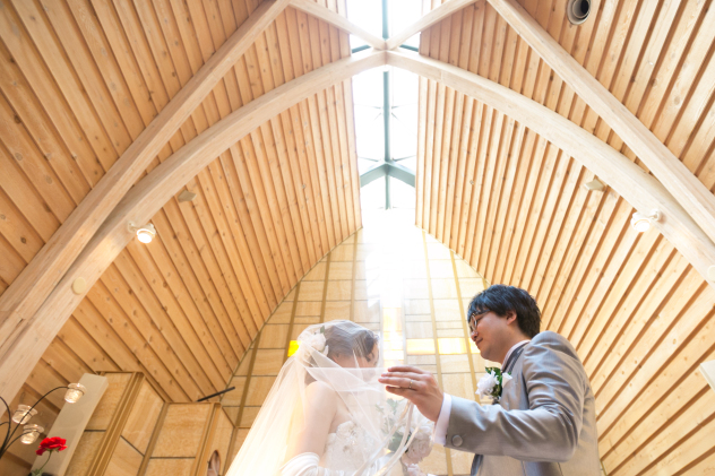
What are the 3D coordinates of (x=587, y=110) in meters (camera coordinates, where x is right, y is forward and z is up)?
(2.21, 4.63, 1.23)

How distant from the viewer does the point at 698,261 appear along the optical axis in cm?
354

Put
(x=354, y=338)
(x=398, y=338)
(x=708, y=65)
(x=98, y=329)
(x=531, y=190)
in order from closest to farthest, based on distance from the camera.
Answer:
(x=354, y=338)
(x=708, y=65)
(x=98, y=329)
(x=531, y=190)
(x=398, y=338)

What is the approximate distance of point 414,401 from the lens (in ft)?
4.88

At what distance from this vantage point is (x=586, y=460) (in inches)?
64.1

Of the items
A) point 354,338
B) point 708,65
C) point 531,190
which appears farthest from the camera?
point 531,190

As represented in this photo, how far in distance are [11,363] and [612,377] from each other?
17.6ft

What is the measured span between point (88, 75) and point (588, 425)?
4063 millimetres

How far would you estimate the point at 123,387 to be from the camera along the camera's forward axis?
13.7 ft

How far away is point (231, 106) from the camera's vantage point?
5438 mm

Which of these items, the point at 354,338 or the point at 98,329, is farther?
the point at 98,329

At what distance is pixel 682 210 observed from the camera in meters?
3.78

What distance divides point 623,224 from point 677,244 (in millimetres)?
910

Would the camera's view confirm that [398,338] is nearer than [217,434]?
No

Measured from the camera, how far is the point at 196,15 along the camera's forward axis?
4618mm

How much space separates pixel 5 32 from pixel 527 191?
505cm

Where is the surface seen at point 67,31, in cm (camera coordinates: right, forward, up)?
(-203, 365, 145)

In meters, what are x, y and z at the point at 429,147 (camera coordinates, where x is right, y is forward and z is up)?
(1.13, 7.62, 1.40)

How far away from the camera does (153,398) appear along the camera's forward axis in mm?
4477

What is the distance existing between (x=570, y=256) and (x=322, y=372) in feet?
14.0

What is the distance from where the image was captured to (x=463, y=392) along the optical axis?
6.32 meters

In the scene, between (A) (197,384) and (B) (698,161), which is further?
(A) (197,384)

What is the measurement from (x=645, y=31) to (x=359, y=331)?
135 inches
